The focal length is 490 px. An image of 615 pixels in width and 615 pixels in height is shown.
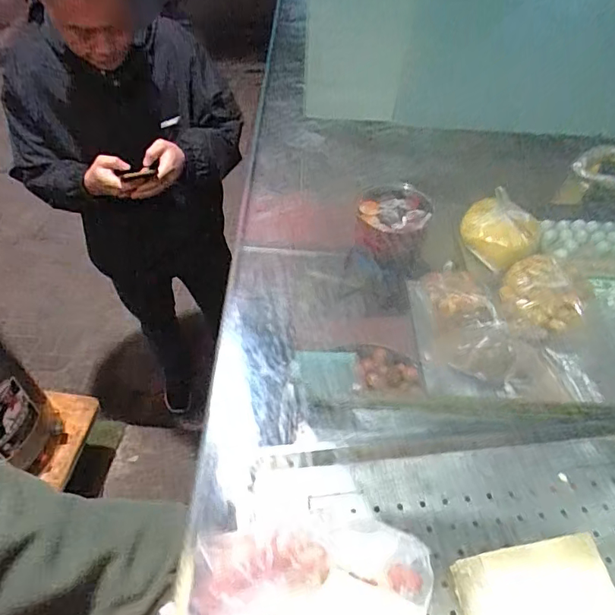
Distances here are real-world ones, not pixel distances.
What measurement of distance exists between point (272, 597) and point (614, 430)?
551mm

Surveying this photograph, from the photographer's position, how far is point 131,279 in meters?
1.52

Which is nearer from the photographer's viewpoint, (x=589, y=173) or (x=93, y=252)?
(x=93, y=252)

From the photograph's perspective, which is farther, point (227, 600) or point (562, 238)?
point (562, 238)

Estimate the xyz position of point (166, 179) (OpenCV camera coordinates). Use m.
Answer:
(-0.302, -0.275, 1.053)

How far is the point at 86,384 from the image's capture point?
2.15 metres

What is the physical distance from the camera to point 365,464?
2.037ft

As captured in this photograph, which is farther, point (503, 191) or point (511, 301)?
point (503, 191)

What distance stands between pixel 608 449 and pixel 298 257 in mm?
1635

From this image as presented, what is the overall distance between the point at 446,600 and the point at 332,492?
16.6 centimetres

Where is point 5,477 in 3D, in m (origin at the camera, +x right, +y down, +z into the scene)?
(-0.245, 0.138, 0.398)

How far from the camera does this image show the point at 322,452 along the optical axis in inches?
24.06

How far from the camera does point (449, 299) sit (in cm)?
127.4

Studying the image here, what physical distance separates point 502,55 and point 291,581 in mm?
732

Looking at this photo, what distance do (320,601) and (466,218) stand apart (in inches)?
59.74

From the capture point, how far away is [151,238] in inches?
52.58

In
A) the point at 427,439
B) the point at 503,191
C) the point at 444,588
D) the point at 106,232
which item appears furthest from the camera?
the point at 503,191

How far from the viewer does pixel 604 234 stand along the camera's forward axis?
1607mm

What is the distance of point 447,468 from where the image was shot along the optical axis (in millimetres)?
630

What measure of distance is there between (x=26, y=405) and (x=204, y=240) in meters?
0.62

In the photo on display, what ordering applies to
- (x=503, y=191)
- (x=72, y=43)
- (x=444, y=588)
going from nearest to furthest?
(x=444, y=588)
(x=72, y=43)
(x=503, y=191)

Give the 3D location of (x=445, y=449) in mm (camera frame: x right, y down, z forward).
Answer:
(182, 187, 648)

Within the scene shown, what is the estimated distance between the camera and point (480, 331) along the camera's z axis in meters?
1.14
